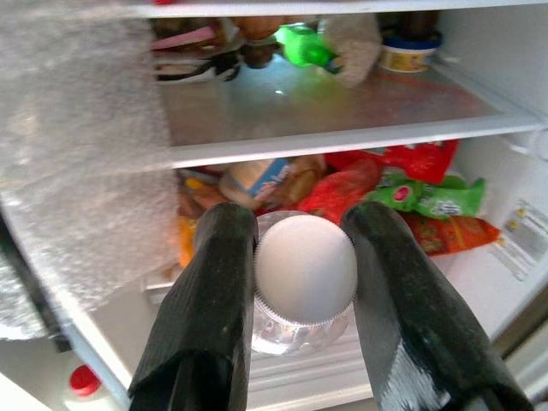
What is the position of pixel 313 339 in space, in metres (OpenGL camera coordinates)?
(0.011, -0.036, -0.097)

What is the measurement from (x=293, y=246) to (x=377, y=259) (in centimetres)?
2.1

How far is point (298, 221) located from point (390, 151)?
45.9 centimetres

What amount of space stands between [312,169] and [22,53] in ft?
1.29

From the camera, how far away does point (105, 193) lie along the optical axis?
292 millimetres

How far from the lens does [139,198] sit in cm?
32.2

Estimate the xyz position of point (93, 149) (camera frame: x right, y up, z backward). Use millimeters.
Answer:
(-140, 45, -269)

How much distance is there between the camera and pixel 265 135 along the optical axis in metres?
0.42

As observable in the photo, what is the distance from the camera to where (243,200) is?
0.55 metres

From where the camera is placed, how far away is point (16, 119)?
0.715ft

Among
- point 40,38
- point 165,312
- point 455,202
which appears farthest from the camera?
point 455,202

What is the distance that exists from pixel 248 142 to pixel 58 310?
25.0 centimetres

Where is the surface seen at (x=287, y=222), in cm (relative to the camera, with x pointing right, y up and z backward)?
(0.3, -0.4, -9.0)

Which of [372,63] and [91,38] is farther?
[372,63]

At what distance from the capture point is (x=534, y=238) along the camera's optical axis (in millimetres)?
503

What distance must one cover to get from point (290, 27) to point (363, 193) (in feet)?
1.07

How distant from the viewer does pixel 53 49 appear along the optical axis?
0.741 ft

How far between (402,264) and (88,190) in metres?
0.27

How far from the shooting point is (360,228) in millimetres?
89

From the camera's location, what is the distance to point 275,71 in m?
0.62

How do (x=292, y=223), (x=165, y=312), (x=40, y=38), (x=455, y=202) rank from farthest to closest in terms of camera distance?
(x=455, y=202)
(x=40, y=38)
(x=292, y=223)
(x=165, y=312)

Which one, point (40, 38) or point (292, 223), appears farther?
point (40, 38)

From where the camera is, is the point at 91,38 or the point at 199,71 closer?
the point at 91,38
